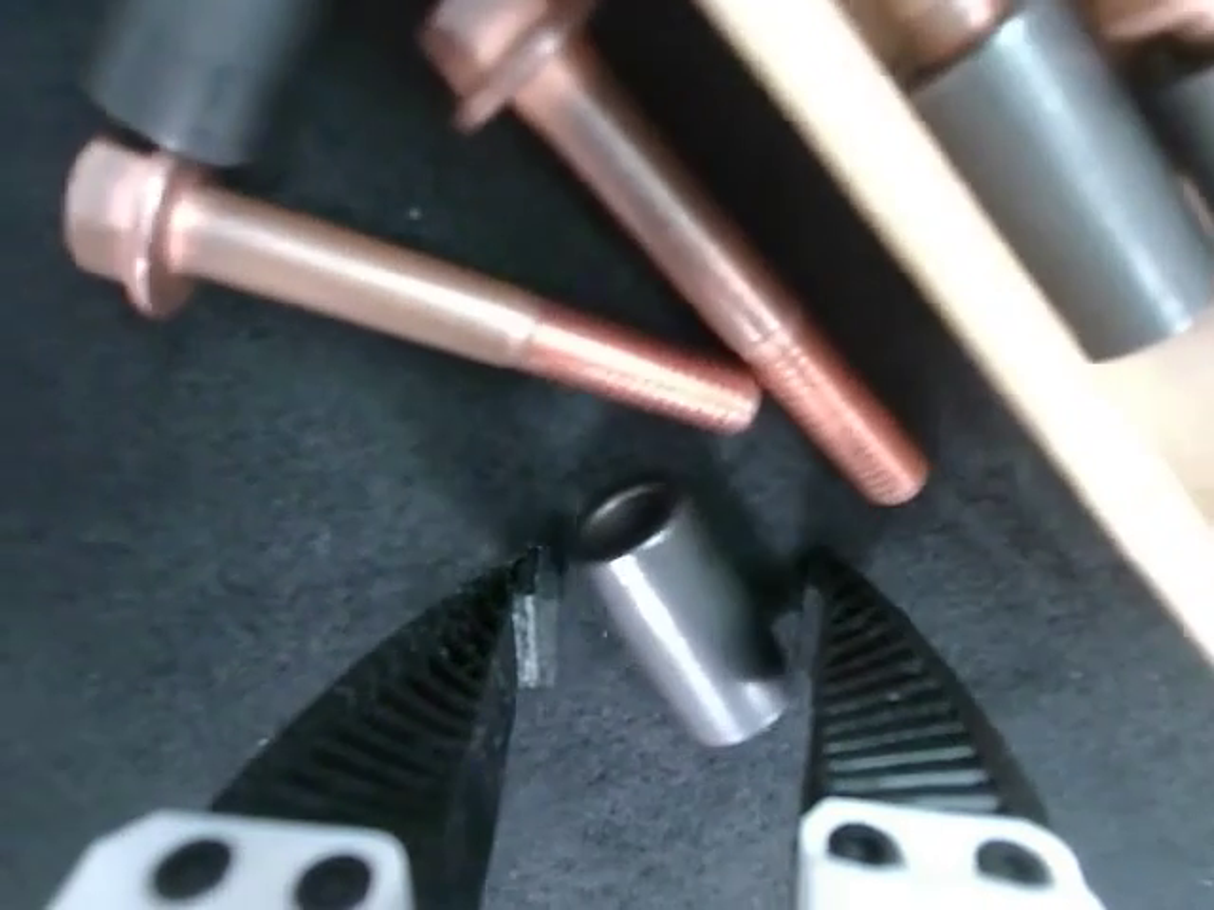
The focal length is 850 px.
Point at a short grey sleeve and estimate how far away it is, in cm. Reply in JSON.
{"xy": [683, 617], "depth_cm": 12.2}
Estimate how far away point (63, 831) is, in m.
0.165
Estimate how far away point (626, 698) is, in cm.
14.4
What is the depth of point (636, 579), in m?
0.120
